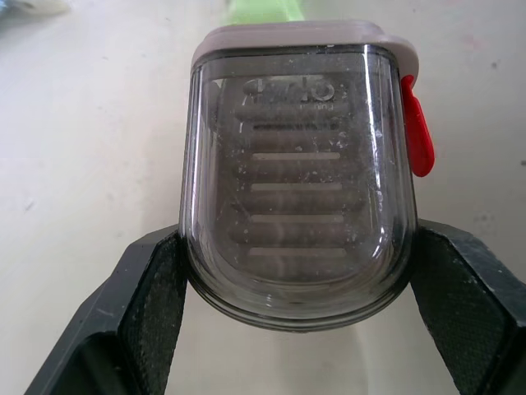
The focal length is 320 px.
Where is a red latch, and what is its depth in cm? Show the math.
Position in the image: (419, 139)
Edge pixels: (411, 76), (424, 175)
Size in the image = √((424 − 411)² + (175 − 76)²) = 100 px
Real size ≈ 3.3 cm
Distance = focal length × real size ÷ size in the image = 320 × 3.3 ÷ 100 = 10.6 cm
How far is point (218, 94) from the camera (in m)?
0.098
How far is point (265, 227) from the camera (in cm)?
8.8
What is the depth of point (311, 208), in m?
0.088
